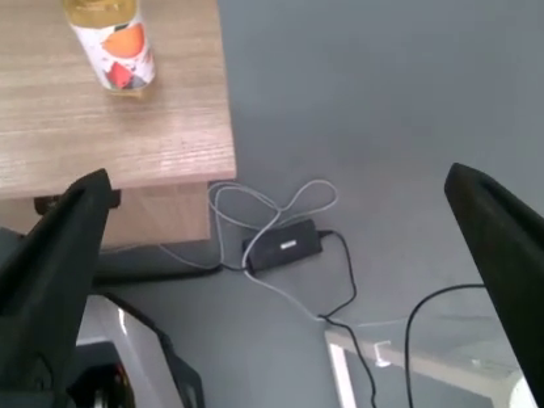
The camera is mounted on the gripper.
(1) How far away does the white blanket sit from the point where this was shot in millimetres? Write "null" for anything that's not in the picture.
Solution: null
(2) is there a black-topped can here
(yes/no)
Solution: no
(3) Estimate the distance between the camera and the drink bottle. [millimetres]
Write "null" for anything that's not in the picture.
Solution: 339 millimeters
(4) Locate the power brick with one point. Write "null" for anything that's not in the picture.
Solution: column 286, row 243
